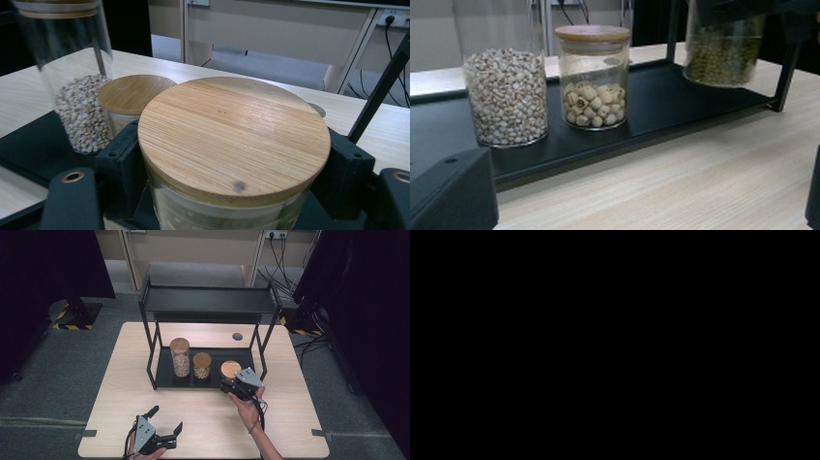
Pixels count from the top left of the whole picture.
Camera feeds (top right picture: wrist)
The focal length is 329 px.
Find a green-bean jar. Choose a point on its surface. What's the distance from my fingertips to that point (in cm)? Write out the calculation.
Where the fingertips would meet: at (654, 152), depth ≈ 11.2 cm
Green-bean jar: at (722, 35), depth ≈ 27.6 cm
Ahead = object depth − fingertip depth = 27.6 − 11.2 = 16.4 cm
Right of the fingertips ≈ 7.3 cm
Down from the fingertips ≈ -8.9 cm
Straight-line distance = √(ahead² + right² + down²) = √(16.4² + 7.3² + (-8.9)²) = 20.0 cm
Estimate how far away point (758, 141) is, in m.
0.331
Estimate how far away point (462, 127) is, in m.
0.316
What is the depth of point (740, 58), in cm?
28.6
